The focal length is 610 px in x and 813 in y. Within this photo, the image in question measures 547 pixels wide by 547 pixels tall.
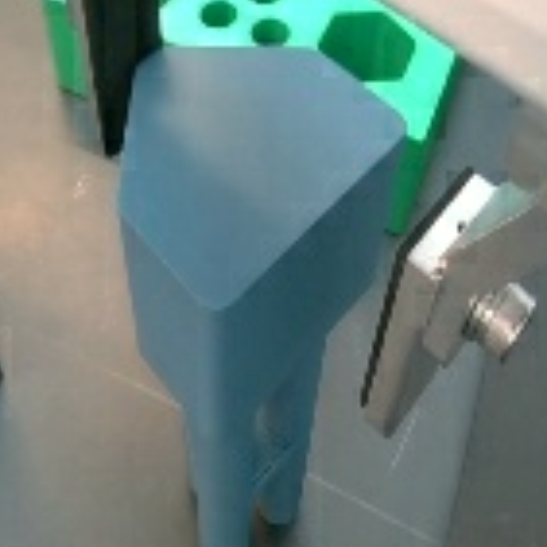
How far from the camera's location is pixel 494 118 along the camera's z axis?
0.392m

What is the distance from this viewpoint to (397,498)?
261 millimetres

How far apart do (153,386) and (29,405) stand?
0.059 metres

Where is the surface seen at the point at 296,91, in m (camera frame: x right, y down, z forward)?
(0.005, -0.032, 0.150)

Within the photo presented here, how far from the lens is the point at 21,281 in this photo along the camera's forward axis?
31.1 cm

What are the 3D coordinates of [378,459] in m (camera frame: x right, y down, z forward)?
(0.046, 0.062, 0.270)

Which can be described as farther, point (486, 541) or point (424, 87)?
point (424, 87)

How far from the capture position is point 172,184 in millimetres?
133

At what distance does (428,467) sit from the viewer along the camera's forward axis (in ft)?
0.884

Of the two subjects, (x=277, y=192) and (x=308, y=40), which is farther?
(x=308, y=40)

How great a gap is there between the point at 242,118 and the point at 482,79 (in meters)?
0.308

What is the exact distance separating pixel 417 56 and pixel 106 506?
0.762 feet

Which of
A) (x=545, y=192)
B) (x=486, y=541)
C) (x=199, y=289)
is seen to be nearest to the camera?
(x=545, y=192)

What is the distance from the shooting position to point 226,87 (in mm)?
150

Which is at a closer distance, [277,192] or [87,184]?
[277,192]

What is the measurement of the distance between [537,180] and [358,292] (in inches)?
2.85

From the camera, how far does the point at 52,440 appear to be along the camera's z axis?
0.869ft

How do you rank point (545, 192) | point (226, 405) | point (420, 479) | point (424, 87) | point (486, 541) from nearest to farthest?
1. point (545, 192)
2. point (226, 405)
3. point (486, 541)
4. point (420, 479)
5. point (424, 87)

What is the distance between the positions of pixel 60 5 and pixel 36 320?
14.5 centimetres

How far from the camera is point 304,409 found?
20.0 centimetres

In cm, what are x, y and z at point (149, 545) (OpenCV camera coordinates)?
(-5.2, 8.5, 24.3)

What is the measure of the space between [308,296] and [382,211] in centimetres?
2.7

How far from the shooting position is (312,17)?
0.350m
